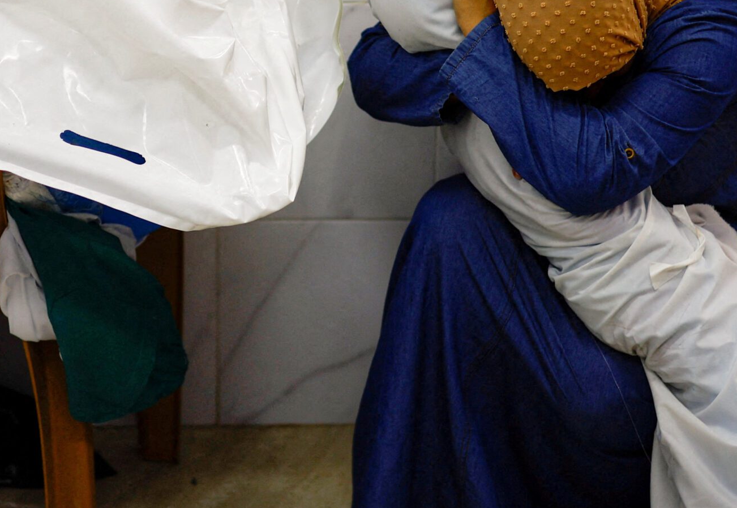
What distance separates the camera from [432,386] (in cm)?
178

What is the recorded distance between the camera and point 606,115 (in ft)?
5.26

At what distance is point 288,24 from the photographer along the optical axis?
159cm

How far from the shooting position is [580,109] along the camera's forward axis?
159 centimetres

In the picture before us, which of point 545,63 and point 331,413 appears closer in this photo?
point 545,63

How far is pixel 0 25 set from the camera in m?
1.42

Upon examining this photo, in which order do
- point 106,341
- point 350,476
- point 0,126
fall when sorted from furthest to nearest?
point 350,476 → point 106,341 → point 0,126

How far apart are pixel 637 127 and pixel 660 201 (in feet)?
0.75

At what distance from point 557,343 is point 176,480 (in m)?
0.66

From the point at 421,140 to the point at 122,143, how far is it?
0.76m

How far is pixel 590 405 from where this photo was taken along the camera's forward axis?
173 centimetres

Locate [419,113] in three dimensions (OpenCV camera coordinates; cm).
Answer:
(6, -18, 169)

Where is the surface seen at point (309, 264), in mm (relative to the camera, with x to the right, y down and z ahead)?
(-95, 17, 2144)

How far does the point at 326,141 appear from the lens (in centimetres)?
208

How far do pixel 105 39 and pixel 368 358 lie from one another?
3.01ft

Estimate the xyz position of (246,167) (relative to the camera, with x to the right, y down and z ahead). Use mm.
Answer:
(-134, -96, 1449)

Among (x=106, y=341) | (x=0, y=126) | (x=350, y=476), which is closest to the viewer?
(x=0, y=126)

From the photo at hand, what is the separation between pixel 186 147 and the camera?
4.75 ft

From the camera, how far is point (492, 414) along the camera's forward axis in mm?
1793

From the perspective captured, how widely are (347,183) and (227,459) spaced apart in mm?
482

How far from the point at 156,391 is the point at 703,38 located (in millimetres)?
820

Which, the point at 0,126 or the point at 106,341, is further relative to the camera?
the point at 106,341

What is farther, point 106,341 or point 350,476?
point 350,476
